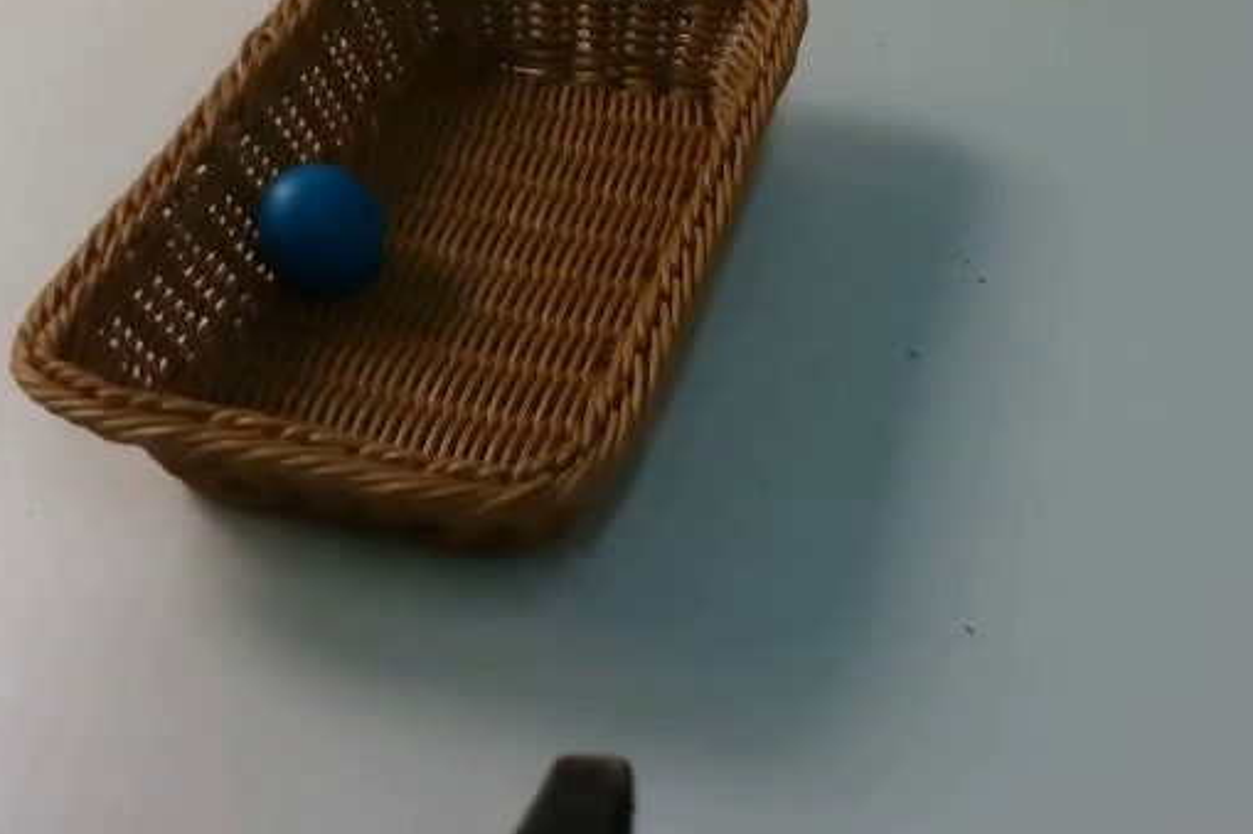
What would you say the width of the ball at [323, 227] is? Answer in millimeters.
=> It measures about 41 millimeters.
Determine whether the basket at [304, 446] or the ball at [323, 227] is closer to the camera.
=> Going with the basket.
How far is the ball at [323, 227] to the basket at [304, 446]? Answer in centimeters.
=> Straight line: 11.9 centimeters.
